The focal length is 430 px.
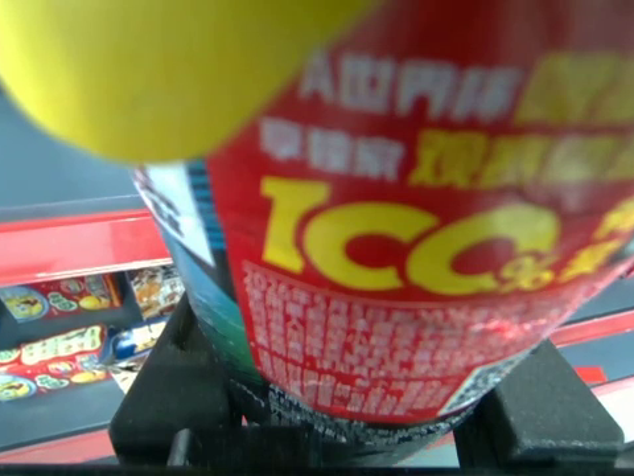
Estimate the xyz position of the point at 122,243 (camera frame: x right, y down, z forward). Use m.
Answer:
(-0.119, 0.004, 0.260)

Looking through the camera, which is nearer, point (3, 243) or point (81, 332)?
point (3, 243)

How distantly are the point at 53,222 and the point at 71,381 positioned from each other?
0.39 meters

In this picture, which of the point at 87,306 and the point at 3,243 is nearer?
the point at 3,243

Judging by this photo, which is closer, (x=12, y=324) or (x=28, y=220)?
(x=28, y=220)

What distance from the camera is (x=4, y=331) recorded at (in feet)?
1.86

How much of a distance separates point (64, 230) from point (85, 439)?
1.361 ft

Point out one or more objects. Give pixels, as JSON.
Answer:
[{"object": "red can", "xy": [410, 226]}]

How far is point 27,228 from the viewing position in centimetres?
23.7

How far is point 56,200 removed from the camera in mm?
251

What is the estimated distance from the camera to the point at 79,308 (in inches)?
23.57

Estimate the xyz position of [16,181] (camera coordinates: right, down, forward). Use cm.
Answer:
(-18.3, -3.4, 25.6)

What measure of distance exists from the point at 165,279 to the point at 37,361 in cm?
17.3

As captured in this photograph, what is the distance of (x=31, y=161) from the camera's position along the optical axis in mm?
267

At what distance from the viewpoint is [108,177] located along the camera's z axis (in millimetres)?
270

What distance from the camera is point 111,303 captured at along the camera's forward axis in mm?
605

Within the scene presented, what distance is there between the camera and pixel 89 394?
0.56 meters

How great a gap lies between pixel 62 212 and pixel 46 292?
1.274 ft
